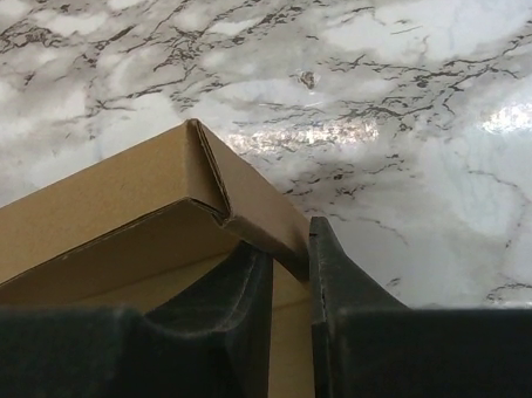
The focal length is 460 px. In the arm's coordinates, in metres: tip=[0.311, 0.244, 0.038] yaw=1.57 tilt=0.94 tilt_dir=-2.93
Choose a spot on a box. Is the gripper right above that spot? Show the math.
Box: pixel (87, 208)
Where the gripper would land: (293, 230)
Offset right in the image ≈ -0.028 m
Offset up in the image ≈ 0.010 m
Image right, in the arm's axes = (cos(yaw), sin(yaw)) = (cos(1.57), sin(1.57)) = (0.001, 1.000)
Image up, in the arm's axes = (-sin(yaw), cos(yaw)) = (-1.000, 0.001)
Move = offset right × image right + offset up × image up = -0.028 × (0.001, 1.000) + 0.010 × (-1.000, 0.001) = (-0.010, -0.028) m
Goal = tip + move = (0.311, 0.244) + (-0.010, -0.028) = (0.301, 0.216) m
Length of the move = √((-0.010)² + (-0.028)²) = 0.030 m
Lined up (within 0.02 m)? 0.030 ≥ 0.02, so no
